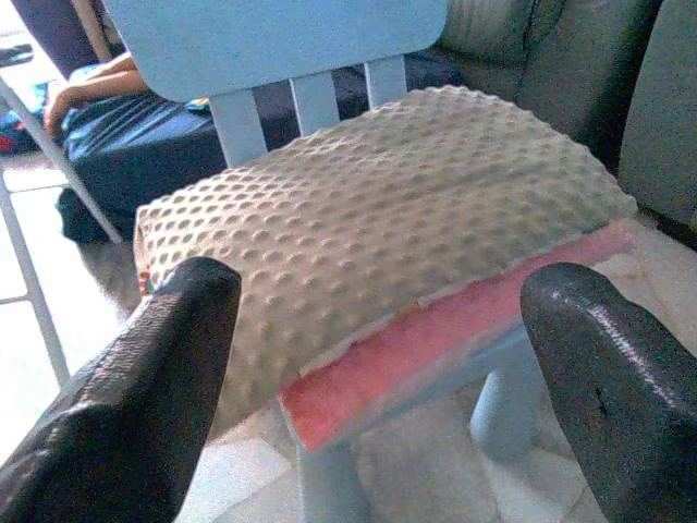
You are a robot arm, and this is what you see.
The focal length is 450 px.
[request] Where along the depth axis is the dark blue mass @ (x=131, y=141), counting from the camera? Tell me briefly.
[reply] 83.1 cm from the camera.
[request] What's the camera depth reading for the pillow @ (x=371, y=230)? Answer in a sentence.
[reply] The pillow @ (x=371, y=230) sits about 31.7 cm away.
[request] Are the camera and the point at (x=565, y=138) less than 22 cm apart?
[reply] No
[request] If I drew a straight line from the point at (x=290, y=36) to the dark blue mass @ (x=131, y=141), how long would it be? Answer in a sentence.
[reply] My estimate is 54.3 cm.
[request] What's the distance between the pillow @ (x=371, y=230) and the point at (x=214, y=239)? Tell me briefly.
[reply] Just about 11.9 cm.
